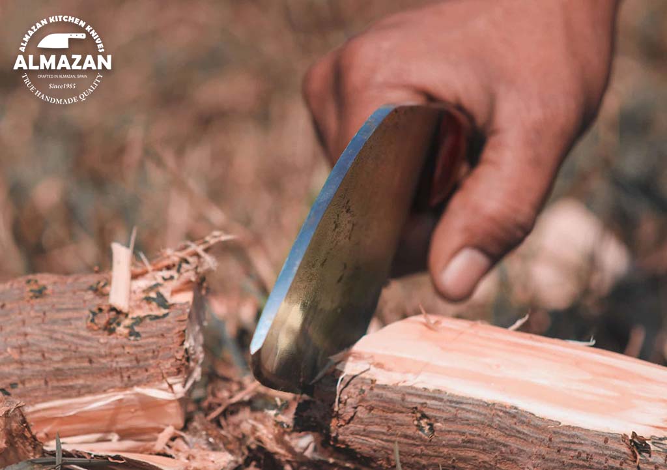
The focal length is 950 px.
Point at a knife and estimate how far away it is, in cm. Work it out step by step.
Pixel: (356, 239)
Edges: (266, 383), (438, 105)
Size in the image = √((438 − 266)² + (383 − 105)²) = 327 px
True size ≈ 12.0 cm
Depth = focal length × true size ÷ size in the image = 950 × 12.0 ÷ 327 = 34.9 cm
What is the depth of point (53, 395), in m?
0.361
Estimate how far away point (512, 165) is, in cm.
42.7
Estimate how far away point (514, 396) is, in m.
0.341
